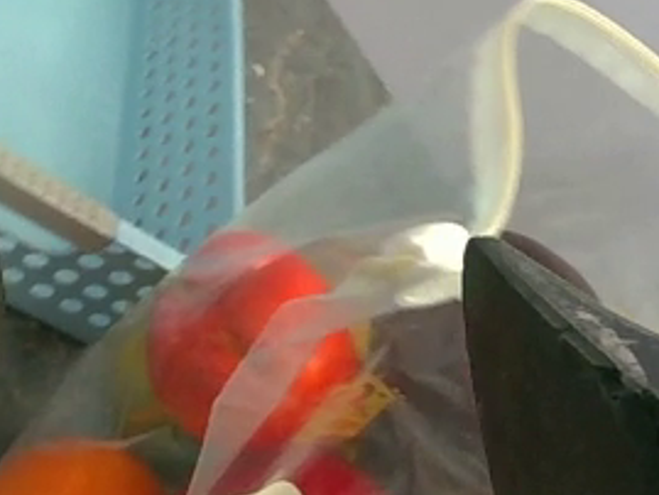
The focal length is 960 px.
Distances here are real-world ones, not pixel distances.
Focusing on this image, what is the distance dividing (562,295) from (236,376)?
154mm

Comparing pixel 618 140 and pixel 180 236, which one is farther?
pixel 180 236

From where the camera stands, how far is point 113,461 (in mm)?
297

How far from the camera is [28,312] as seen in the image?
383 millimetres

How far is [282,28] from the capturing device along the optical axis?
0.72 m

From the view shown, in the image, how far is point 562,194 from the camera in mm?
317

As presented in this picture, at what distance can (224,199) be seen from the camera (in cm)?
40.3

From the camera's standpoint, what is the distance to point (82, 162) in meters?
0.46

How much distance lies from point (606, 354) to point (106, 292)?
0.28 metres

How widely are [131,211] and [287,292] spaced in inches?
8.02

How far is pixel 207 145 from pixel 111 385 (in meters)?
0.15

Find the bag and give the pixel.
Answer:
(425, 260)

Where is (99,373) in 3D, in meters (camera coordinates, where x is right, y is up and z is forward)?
(-0.077, -0.042, 0.321)

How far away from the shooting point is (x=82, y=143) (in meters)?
0.47

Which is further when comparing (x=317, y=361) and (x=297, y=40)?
(x=297, y=40)

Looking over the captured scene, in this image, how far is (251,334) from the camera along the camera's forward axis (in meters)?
0.27

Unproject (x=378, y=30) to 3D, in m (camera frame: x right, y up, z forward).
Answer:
(0.043, 0.191, 0.837)
